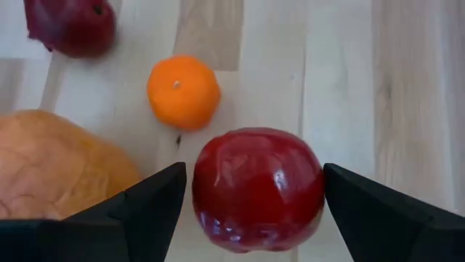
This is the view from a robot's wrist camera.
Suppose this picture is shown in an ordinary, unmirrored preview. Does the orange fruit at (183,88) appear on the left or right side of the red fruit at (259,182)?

left

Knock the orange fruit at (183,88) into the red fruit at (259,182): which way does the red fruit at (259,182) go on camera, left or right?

right

